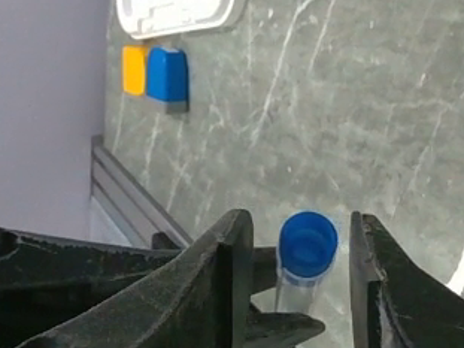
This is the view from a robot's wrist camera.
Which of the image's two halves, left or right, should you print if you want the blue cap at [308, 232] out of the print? left
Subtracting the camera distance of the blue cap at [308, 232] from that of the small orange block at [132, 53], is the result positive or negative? positive
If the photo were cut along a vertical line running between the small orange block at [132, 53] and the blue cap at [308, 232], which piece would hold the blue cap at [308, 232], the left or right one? right
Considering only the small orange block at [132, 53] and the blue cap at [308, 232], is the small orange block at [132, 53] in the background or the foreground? the background
